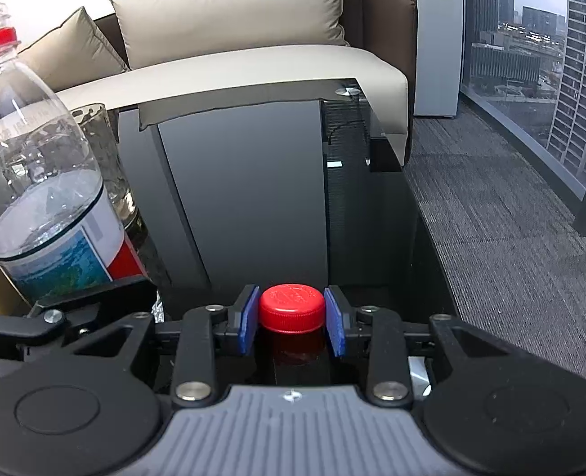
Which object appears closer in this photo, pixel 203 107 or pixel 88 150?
pixel 88 150

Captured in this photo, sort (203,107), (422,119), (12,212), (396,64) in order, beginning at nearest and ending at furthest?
(12,212)
(203,107)
(396,64)
(422,119)

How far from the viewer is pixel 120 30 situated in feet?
3.72

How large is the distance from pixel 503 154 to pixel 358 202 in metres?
1.32

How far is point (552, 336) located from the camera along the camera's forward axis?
0.60 m

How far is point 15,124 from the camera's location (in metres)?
0.08

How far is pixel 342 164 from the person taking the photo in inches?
11.88

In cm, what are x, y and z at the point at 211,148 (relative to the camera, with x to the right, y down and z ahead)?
(-9.2, -10.1, 36.1)

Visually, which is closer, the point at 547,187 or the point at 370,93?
the point at 370,93

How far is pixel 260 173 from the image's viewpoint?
304mm

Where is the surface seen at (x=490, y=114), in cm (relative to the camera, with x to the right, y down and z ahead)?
(100.3, -60.7, 139.2)

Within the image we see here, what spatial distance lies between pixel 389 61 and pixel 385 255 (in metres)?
0.89

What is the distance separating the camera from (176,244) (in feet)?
0.78

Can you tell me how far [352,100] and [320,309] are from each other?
1.294 feet

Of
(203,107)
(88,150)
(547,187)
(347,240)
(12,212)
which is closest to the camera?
(12,212)

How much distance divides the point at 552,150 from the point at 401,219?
122.9cm

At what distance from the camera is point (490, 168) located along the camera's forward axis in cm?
113.3

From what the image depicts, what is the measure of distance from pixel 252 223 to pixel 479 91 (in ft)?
5.65

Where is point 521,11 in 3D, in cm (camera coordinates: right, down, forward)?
(90.9, -87.7, 85.6)

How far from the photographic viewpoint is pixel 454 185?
3.524 ft

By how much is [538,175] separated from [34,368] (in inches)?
58.35

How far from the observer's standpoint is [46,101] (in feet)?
0.29

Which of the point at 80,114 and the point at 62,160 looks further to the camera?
the point at 80,114
